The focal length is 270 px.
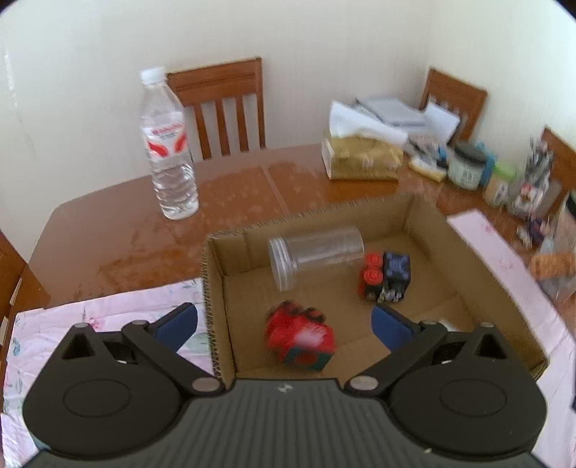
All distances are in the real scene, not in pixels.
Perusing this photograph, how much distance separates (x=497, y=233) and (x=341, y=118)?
32.5cm

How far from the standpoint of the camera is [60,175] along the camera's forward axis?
886 mm

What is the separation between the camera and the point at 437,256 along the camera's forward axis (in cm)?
27.8

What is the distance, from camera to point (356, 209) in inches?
11.14

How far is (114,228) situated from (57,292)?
0.473ft

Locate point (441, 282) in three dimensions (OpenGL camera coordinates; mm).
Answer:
(180, -46, -270)

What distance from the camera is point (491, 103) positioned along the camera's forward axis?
81.3 centimetres

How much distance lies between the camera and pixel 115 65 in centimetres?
71.2

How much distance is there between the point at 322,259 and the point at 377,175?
256mm

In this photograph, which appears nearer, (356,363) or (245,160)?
(356,363)

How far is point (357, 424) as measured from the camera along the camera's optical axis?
4.5 centimetres

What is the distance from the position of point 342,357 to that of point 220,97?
3.345ft

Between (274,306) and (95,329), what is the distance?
212mm

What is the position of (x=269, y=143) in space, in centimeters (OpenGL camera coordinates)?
(-7.7, 46.0, -119.0)

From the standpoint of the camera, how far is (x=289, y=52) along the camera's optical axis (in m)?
0.924

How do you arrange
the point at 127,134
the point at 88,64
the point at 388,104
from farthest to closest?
1. the point at 388,104
2. the point at 127,134
3. the point at 88,64

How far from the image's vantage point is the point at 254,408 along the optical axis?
51 mm

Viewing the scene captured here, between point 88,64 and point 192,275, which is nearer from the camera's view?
point 192,275

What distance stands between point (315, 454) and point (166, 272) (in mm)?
313

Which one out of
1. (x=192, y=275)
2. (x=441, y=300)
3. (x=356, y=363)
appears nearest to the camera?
(x=356, y=363)

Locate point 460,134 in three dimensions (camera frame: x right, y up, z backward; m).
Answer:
(0.822, 0.507, -0.994)

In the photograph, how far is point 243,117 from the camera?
1.015m

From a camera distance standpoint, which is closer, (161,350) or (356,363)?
(161,350)
